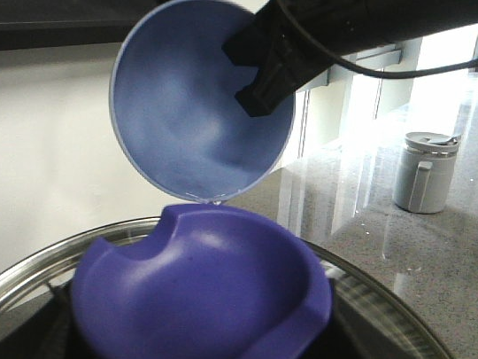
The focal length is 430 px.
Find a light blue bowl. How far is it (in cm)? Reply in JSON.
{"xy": [183, 128], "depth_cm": 35.7}
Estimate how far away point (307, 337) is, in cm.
8.4
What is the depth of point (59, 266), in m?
0.238
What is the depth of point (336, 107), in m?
1.684
